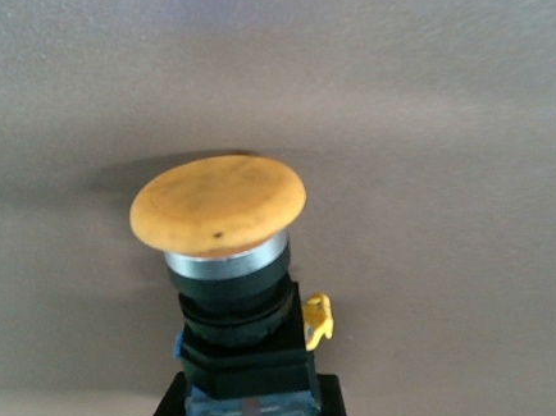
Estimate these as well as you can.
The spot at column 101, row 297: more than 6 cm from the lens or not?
yes
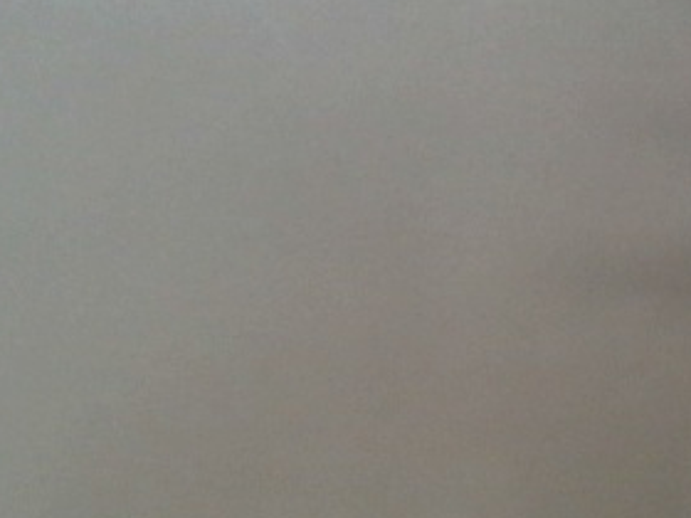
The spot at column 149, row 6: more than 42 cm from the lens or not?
yes
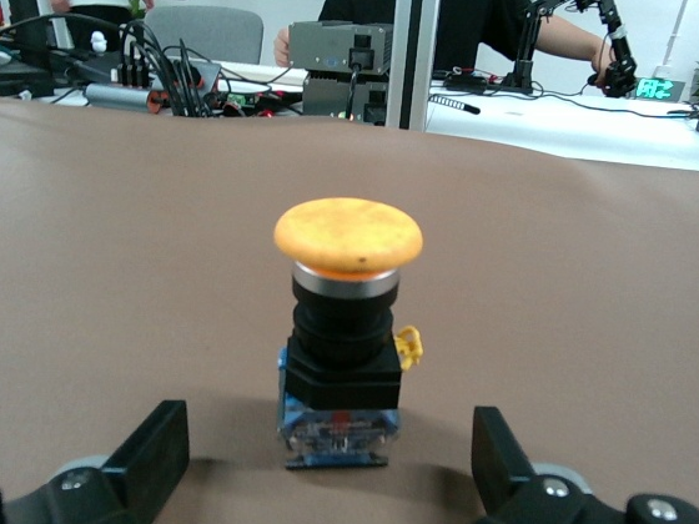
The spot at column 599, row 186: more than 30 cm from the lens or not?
yes
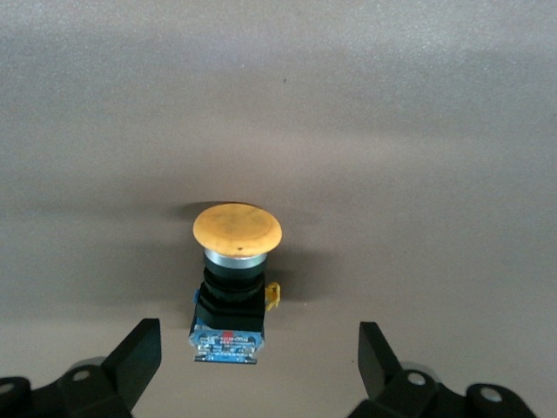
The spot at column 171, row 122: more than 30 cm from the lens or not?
no
